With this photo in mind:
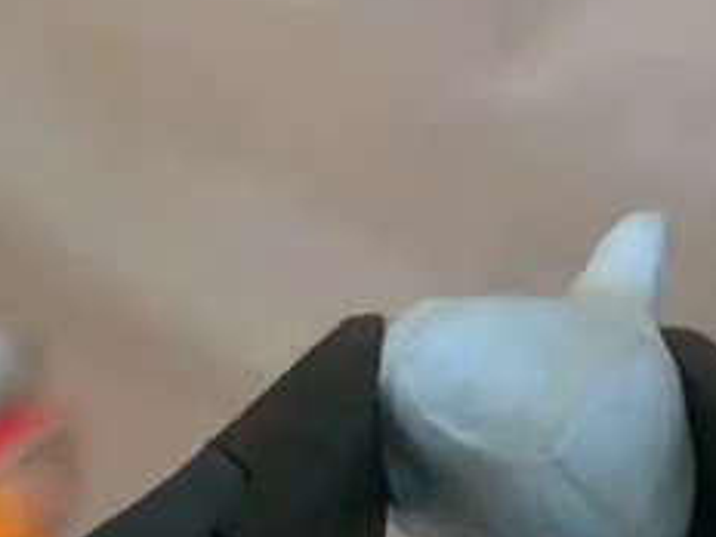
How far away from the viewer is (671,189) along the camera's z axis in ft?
0.70

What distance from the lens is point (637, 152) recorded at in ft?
0.71

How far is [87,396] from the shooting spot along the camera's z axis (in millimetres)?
320

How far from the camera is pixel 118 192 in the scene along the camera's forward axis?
0.30 meters

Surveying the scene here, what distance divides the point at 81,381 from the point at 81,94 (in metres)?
0.09

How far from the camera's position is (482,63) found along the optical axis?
236 mm

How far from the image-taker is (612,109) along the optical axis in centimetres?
21.9

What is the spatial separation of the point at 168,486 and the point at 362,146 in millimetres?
191

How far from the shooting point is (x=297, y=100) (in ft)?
0.87

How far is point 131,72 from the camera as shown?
0.30 metres

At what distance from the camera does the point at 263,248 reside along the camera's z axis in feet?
0.91

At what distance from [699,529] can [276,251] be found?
0.19m

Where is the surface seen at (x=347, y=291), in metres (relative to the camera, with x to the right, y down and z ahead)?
(-0.002, 0.006, 0.264)

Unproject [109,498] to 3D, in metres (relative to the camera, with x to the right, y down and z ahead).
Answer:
(-0.075, 0.069, 0.319)

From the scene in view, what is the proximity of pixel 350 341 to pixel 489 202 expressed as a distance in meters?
0.14

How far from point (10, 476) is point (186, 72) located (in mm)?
136

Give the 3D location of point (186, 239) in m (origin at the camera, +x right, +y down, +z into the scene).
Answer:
(-0.048, -0.009, 0.292)
